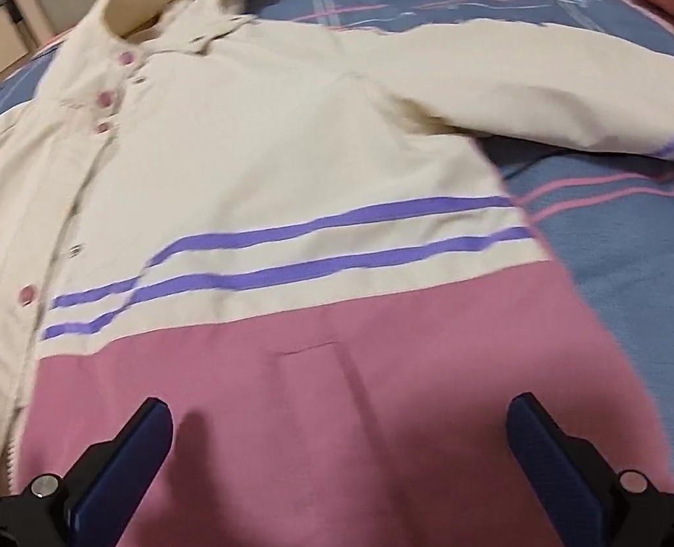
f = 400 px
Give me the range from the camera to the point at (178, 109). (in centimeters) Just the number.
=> 26.3
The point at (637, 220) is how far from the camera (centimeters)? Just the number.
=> 17.6
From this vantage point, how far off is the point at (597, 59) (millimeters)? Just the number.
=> 222
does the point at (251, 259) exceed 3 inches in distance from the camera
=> yep
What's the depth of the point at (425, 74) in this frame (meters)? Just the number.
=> 0.200
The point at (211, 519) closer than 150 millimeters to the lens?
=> yep
